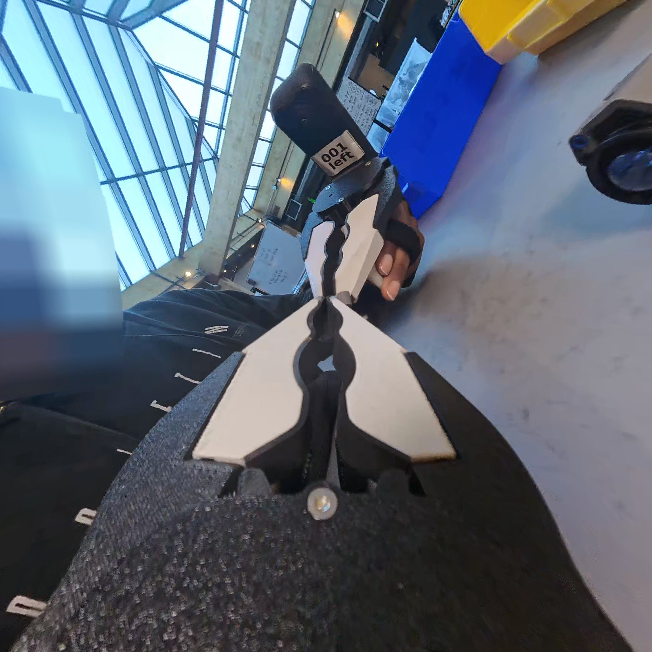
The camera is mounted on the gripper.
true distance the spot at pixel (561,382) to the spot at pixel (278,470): 11.4 cm
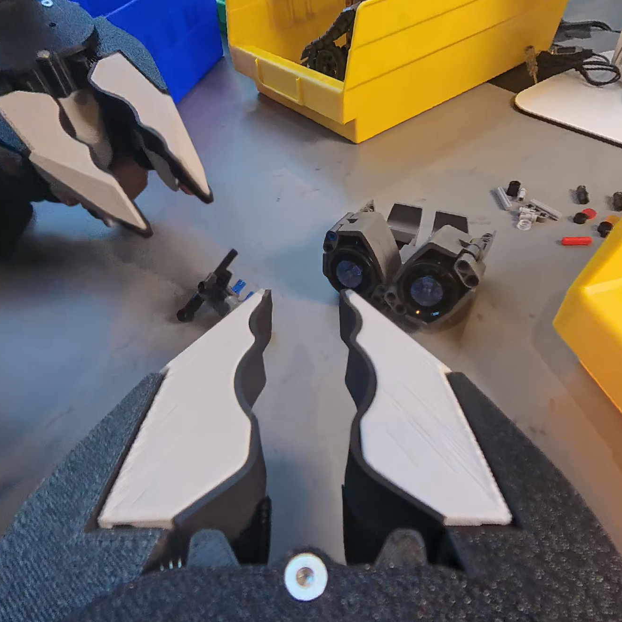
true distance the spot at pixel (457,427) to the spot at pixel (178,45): 52.9 cm
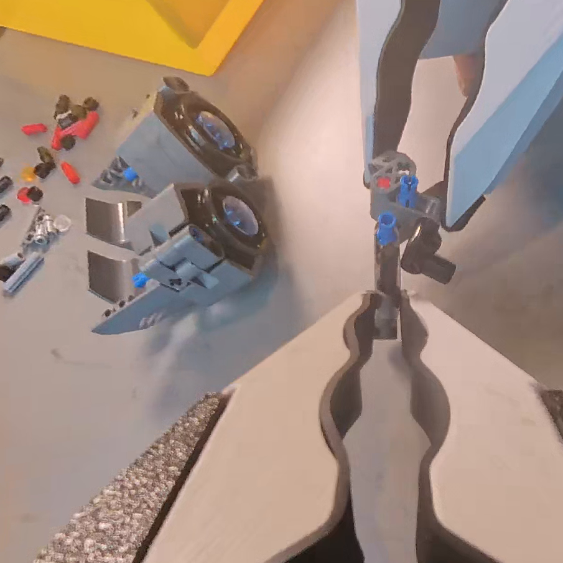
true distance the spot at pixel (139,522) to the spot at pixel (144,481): 0.8 cm
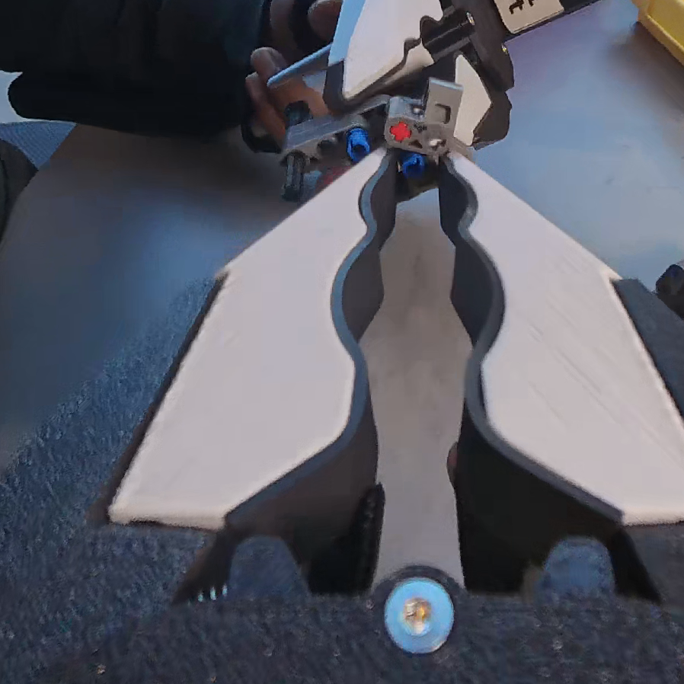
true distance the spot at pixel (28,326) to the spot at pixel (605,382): 26.1 cm
